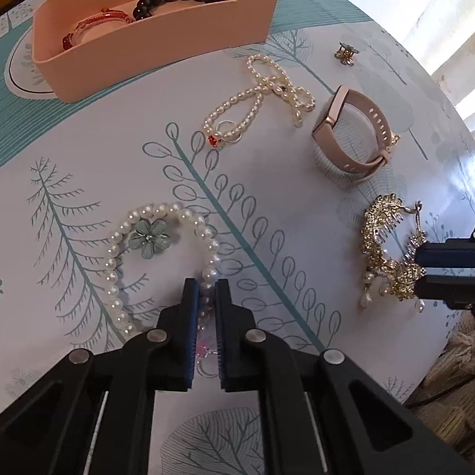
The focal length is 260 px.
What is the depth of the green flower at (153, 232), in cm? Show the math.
True size: about 2.0 cm
Opposite edges: (141, 250), (163, 220)
Size in pixels = sqrt((163 - 141)^2 + (250 - 220)^2) = 37 px
Depth = focal length * true size / size in pixels = 260 * 2.0 / 37 = 14.1 cm
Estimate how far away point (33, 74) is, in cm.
15.9
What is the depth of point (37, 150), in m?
0.142
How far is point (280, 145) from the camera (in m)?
0.150
